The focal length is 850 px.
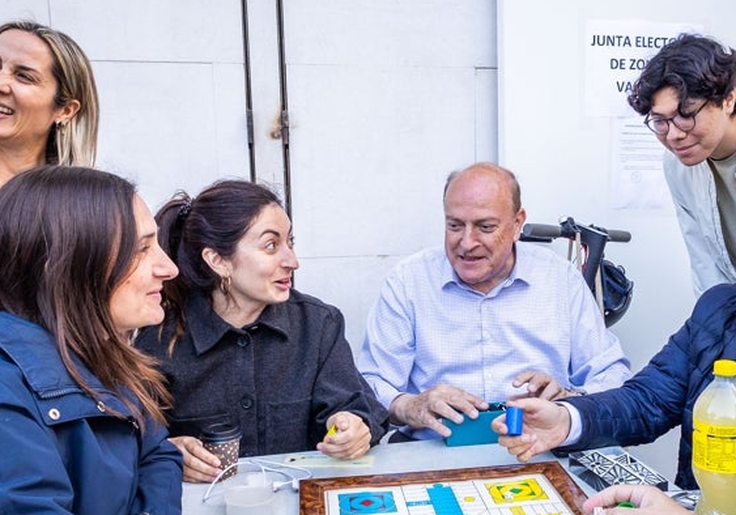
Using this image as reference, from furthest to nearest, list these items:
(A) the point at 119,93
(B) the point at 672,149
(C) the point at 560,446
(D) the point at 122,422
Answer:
(A) the point at 119,93 → (B) the point at 672,149 → (C) the point at 560,446 → (D) the point at 122,422

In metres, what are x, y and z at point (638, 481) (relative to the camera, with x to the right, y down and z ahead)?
(0.51, 0.43, 1.58)

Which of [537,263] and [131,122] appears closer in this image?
[537,263]

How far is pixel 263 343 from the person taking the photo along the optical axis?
2233 mm

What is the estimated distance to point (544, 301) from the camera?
107 inches

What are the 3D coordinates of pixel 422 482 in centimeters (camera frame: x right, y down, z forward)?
(11, 44, 163)

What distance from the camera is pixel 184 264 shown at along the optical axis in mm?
2239

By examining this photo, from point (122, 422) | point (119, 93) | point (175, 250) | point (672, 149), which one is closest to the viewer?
point (122, 422)

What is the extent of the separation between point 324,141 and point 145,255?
215 cm

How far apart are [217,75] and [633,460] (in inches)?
91.8

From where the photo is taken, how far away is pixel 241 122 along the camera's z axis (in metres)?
3.46

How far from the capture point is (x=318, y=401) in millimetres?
2220

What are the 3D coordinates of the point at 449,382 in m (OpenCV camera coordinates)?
(0.26, 0.40, 2.70)

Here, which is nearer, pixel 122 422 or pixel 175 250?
pixel 122 422

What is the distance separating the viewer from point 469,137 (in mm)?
3680

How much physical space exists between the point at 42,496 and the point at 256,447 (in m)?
1.17

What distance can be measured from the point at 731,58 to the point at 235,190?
1.53 m

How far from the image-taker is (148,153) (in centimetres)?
339

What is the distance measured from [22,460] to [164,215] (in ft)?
4.29

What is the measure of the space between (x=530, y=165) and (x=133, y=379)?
245cm

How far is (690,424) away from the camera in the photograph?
81.8 inches

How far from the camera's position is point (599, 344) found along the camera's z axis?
2.75 meters

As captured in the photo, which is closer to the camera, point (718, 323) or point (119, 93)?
point (718, 323)
